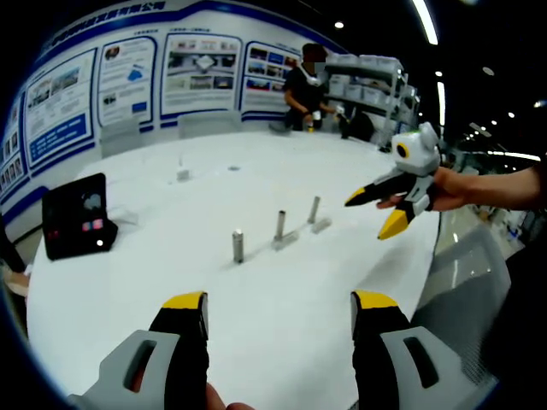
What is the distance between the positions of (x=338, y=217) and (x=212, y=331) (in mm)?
342

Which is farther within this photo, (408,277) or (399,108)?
(399,108)

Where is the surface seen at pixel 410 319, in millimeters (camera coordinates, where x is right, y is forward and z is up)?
(208, 184, -170)

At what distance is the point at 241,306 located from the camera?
0.204 metres

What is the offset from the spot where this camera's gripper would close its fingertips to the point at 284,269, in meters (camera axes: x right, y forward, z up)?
(0.008, 0.148, -0.032)

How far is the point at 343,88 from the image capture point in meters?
2.190

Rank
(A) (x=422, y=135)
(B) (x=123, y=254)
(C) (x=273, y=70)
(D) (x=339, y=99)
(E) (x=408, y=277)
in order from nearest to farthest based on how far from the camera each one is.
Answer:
(A) (x=422, y=135) < (B) (x=123, y=254) < (E) (x=408, y=277) < (C) (x=273, y=70) < (D) (x=339, y=99)

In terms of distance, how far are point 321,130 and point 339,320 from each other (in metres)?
1.861

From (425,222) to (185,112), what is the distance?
226.2 cm

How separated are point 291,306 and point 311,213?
19.6 centimetres

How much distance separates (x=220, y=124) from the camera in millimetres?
1016

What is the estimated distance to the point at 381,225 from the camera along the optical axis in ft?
1.279

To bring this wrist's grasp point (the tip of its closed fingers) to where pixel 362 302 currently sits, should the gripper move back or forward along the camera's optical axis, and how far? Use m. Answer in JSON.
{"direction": "back", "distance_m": 0.032}

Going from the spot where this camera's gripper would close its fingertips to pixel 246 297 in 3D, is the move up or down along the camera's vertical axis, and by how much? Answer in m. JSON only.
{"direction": "down", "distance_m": 0.057}

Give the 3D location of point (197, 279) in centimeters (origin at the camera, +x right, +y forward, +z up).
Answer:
(-11.1, 22.6, -9.9)

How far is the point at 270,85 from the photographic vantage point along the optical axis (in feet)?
6.926

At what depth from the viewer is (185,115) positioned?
0.855 metres

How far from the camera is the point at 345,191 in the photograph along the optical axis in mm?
519

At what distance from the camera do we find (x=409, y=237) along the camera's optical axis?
1.171 feet

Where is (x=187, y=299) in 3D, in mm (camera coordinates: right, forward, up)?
(-48, 82, -49)

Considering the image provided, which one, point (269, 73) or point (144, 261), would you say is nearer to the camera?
point (144, 261)

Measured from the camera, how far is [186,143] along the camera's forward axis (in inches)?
32.50

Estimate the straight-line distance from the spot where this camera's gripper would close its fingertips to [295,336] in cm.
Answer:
11.2

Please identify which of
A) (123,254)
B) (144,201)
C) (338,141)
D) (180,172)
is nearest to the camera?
(123,254)

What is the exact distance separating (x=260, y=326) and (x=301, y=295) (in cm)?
7.2

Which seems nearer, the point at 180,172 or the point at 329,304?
the point at 329,304

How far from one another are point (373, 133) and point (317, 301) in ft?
8.226
